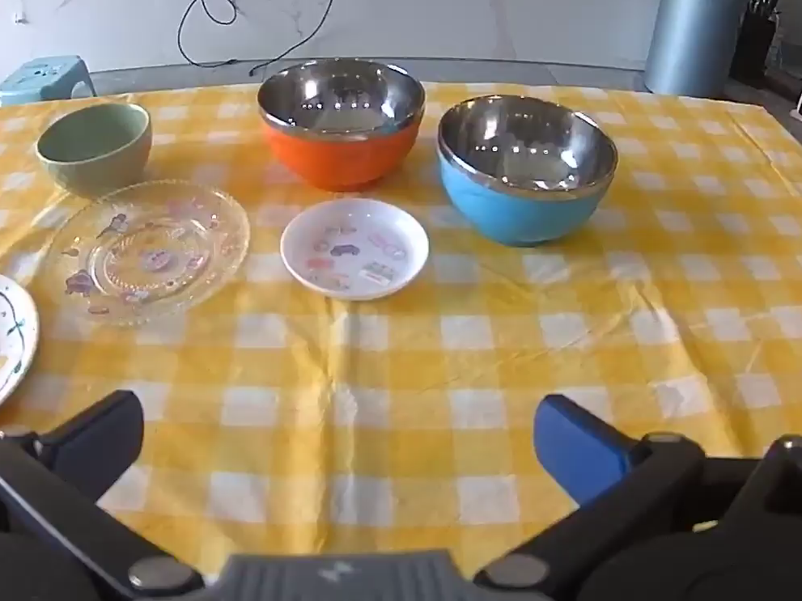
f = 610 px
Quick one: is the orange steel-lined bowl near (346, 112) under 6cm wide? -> No.
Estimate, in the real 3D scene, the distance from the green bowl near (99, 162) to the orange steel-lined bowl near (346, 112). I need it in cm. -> 20.3
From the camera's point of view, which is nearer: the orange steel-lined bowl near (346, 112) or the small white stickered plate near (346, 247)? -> small white stickered plate
